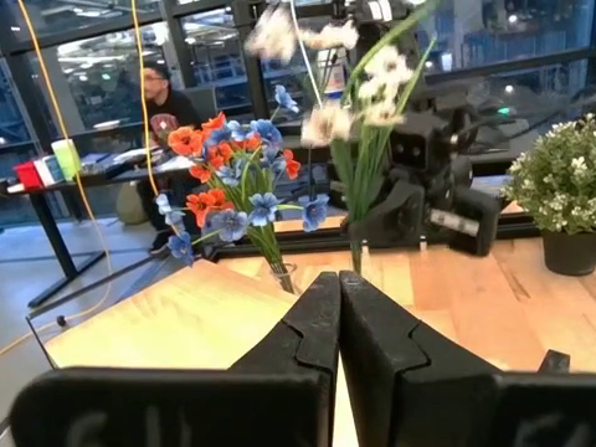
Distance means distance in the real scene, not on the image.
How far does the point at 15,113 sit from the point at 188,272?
3.957 metres

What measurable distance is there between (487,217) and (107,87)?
3.780m

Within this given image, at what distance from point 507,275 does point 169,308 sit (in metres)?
0.513

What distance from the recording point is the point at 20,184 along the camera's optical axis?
2.212m

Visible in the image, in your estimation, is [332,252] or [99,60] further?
[99,60]

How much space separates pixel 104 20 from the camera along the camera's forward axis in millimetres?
3310

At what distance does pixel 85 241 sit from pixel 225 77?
1.834 metres

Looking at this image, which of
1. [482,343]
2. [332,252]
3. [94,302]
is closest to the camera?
[482,343]

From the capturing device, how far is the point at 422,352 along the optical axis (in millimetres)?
64

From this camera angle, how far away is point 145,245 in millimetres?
3098

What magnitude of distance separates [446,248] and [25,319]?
8.413ft

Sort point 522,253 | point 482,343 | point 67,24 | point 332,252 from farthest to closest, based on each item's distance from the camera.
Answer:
point 67,24 → point 332,252 → point 522,253 → point 482,343

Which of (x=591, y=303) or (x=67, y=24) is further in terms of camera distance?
(x=67, y=24)

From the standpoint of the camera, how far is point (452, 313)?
1.863 ft

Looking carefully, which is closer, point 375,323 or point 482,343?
point 375,323

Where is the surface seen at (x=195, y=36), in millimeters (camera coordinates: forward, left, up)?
(3340, 855, 1558)

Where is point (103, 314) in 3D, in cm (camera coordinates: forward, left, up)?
(43.0, 21.0, -9.9)

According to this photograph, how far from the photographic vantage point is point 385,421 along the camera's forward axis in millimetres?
67

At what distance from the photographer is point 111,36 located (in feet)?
10.966

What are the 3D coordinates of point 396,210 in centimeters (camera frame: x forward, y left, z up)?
(38.9, -9.5, 1.2)

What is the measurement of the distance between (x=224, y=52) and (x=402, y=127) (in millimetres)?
3325

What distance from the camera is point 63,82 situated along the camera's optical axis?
3.454m

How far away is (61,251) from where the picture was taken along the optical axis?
2.817m
